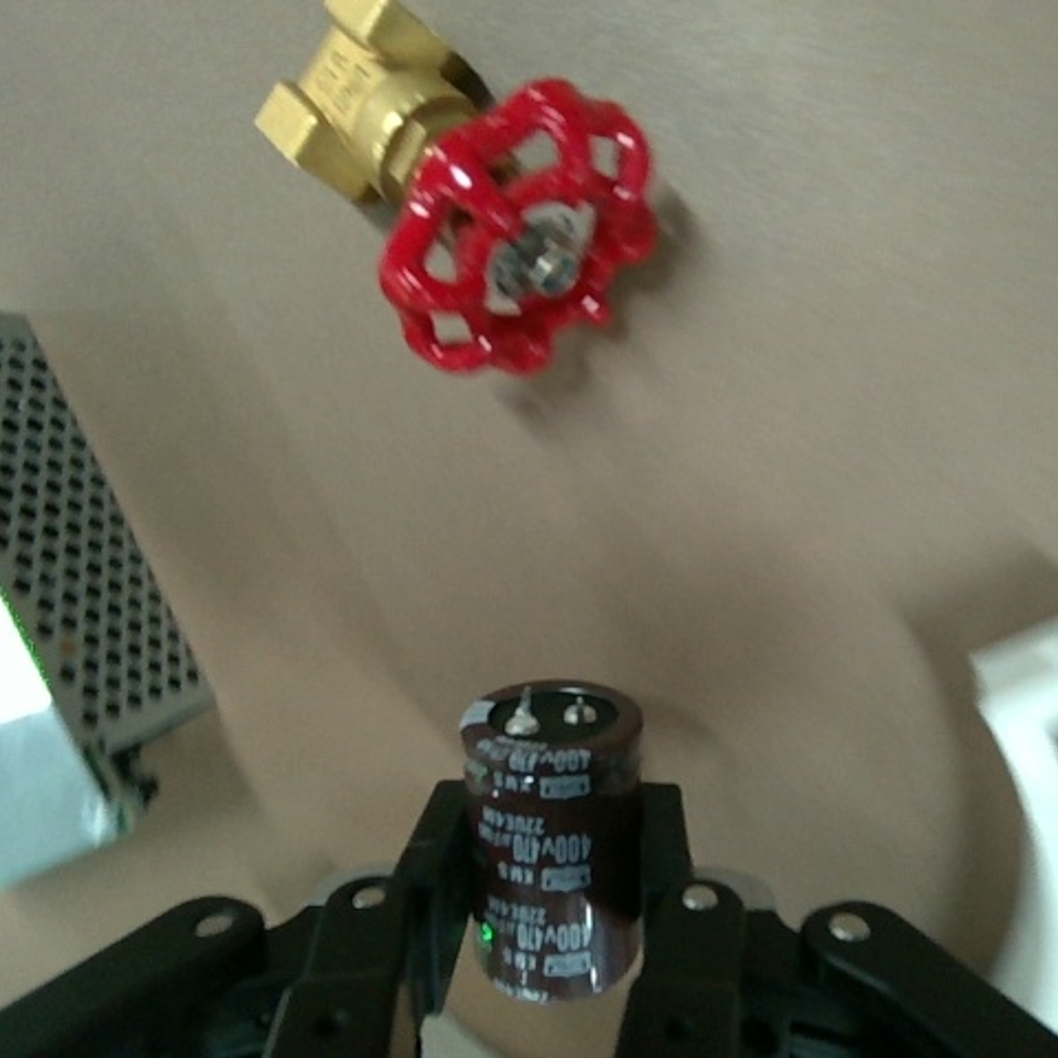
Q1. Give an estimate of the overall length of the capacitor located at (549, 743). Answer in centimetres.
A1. Probably 5.1 centimetres.

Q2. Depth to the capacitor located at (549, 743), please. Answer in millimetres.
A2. The camera is 130 millimetres from the capacitor located at (549, 743).

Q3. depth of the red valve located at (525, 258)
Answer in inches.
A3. 5.4 inches, roughly.

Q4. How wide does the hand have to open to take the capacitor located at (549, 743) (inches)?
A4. About 1.0 inches.

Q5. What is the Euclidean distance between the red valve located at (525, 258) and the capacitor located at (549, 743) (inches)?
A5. About 3.0 inches.

